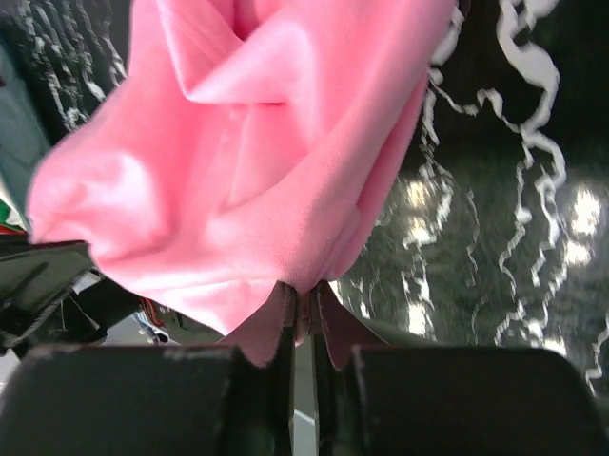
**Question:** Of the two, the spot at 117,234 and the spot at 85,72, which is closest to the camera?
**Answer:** the spot at 117,234

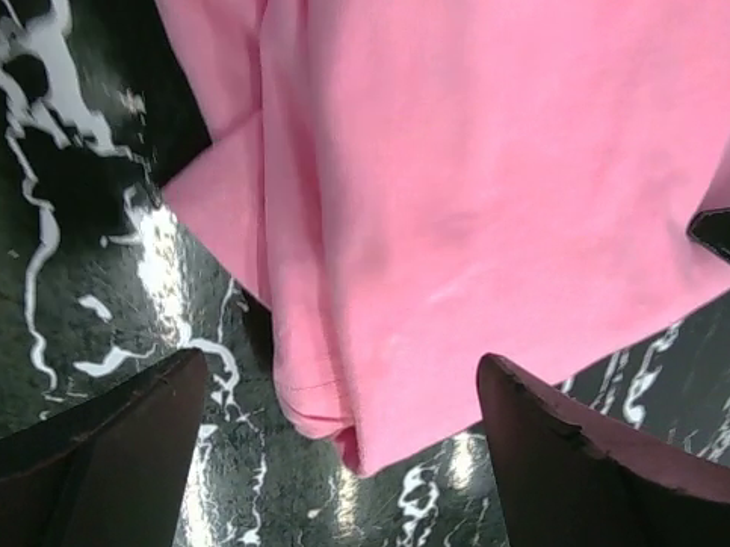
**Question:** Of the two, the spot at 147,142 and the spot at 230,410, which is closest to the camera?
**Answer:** the spot at 147,142

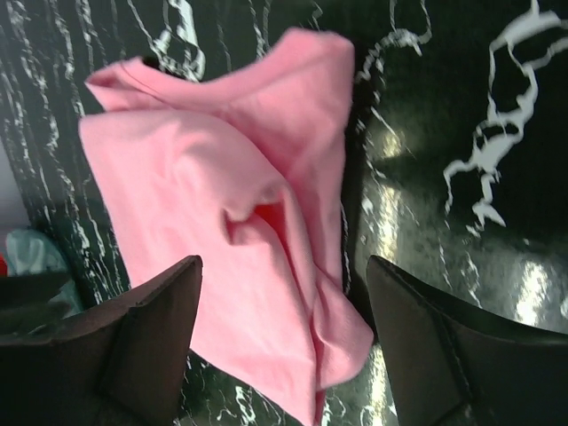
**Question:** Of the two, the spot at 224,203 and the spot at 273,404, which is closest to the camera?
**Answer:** the spot at 224,203

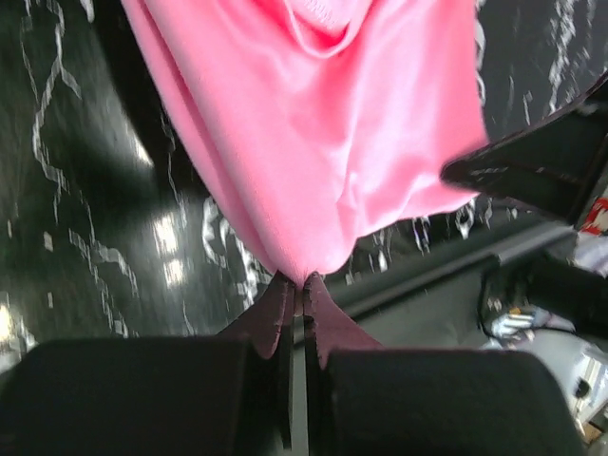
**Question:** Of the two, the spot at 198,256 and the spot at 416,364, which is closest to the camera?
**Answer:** the spot at 416,364

